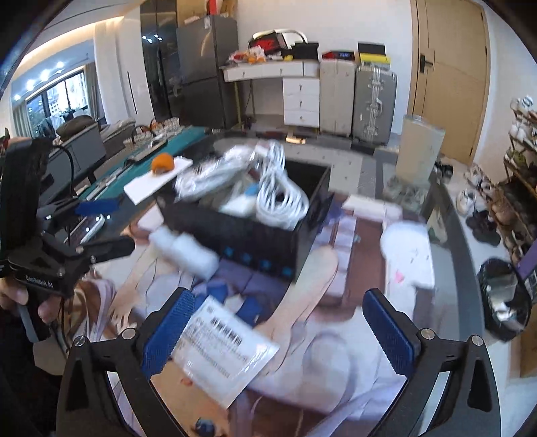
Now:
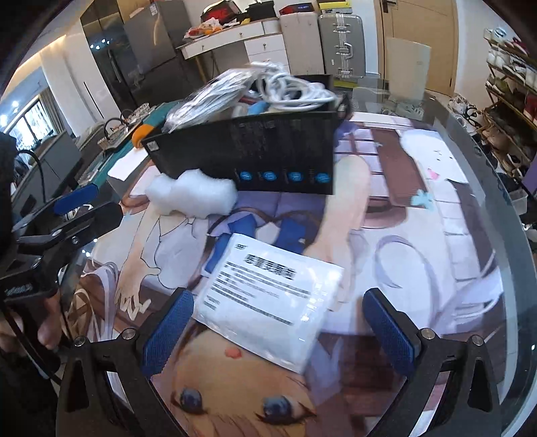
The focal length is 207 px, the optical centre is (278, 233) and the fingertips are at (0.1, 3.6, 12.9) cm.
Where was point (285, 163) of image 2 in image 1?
[259, 252]
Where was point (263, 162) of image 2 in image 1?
[243, 245]
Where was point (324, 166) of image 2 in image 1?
[288, 265]
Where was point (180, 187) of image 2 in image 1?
[177, 250]
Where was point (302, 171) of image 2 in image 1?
[271, 261]
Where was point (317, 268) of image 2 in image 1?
[259, 343]
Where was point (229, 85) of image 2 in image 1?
[233, 164]
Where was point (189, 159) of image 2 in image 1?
[188, 223]
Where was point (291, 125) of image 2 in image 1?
[265, 230]
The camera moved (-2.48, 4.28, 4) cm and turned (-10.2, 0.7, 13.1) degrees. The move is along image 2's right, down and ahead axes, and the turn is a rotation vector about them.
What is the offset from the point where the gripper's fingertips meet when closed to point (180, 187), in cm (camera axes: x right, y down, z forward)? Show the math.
Same point in image 1: (177, 250)
Lens distortion: too large to triangulate
Depth by eye ≈ 15.4 cm
Right of the camera ≈ -8.0 cm
Down from the camera ≈ -3.8 cm
From the fingertips = (right, down, depth) − fingertips = (-8.0, -3.8, 15.4) − (0.1, 3.6, 12.9) = (-8.1, -7.4, 2.5) cm
If I closed now, would that point be between the fingertips? no
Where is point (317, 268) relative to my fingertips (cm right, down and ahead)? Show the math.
Same point in image 1: (259, 343)
Lens distortion: large, but it mostly cancels out here
Corrected for the turn = (259, 343) rotated by (10.2, -0.7, -13.1) degrees = (278, 301)
Disparity in x = 278 − 317 = -39 px
Pixels from centre = 278 − 278 = 0 px
Depth = (focal length × move right − pixels from centre × move ahead) ÷ disparity = (207 × (-2.48) − 0 × 4) ÷ (-39) = (-513.36 − 0) ÷ (-39) = -513.36 ÷ (-39) = 13.2 cm
Right of the camera = (x − centre x) × depth ÷ focal length = (317 − 278) × 13.2 ÷ 207 = 2.5 cm
Down from the camera = (y − centre y) × depth ÷ focal length = (268 − 233) × 13.2 ÷ 207 = 2.2 cm
From the fingertips = (right, down, depth) − fingertips = (2.5, 2.2, 13.2) − (0.1, 3.6, 12.9) = (2.4, -1.4, 0.3) cm
If I closed now, would that point be between the fingertips? maybe
